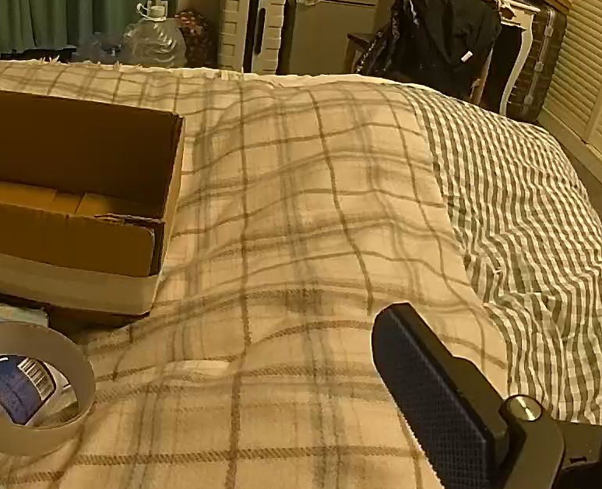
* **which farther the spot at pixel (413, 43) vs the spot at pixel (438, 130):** spot at pixel (413, 43)
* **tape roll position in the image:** (27, 388)
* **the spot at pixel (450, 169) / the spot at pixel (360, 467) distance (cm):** 40.7
